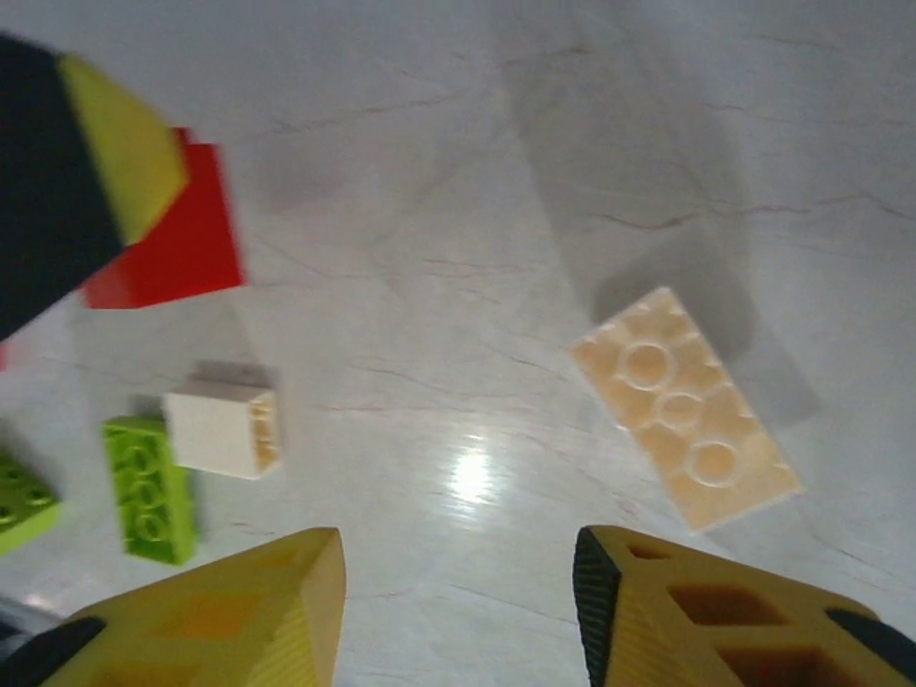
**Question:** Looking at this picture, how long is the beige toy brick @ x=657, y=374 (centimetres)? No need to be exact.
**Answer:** 6 centimeters

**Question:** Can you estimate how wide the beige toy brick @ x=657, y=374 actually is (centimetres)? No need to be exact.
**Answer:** 3 centimeters

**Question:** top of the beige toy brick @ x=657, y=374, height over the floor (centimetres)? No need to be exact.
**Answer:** 2 centimeters

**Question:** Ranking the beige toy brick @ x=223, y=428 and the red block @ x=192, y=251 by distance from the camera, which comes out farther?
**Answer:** the beige toy brick

